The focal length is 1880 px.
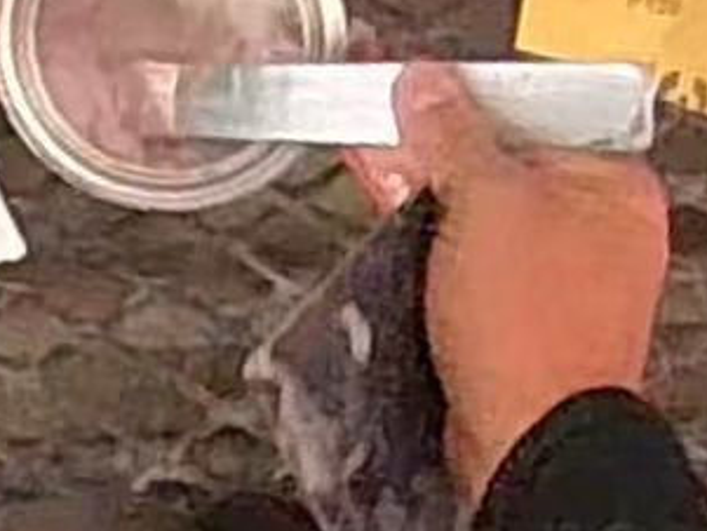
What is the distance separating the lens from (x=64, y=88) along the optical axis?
0.626 m

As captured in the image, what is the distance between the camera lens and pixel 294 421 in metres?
0.443

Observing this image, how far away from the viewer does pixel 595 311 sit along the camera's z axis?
1.579 feet

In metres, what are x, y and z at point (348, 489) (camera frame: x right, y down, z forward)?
(-0.001, 0.056, 0.473)

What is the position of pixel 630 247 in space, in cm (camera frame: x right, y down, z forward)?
(7.2, -0.5, 48.5)

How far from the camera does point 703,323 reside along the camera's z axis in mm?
745

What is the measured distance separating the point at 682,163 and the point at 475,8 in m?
0.102

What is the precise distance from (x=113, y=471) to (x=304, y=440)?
0.304 meters

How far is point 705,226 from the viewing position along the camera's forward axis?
740 mm

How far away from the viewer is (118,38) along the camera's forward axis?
0.641m

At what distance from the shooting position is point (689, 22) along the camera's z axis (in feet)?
2.365

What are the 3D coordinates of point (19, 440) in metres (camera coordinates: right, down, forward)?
(-0.125, 0.066, 0.732)

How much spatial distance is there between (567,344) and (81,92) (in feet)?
0.723

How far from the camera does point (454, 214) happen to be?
501 millimetres

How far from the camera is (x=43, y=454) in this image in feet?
2.408
